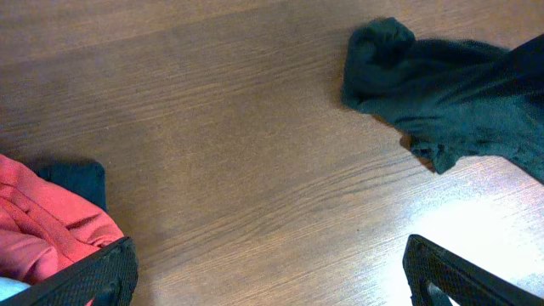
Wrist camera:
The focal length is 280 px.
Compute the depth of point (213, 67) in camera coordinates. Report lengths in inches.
About 13.4 in from the camera.
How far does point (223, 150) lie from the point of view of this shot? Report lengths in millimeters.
Maybe 331 mm.
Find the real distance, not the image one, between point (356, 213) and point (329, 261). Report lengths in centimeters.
About 6.7 cm.
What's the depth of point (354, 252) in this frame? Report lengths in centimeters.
Somewhere near 34.0 cm.
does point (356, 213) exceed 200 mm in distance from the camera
yes
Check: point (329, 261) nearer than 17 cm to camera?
no
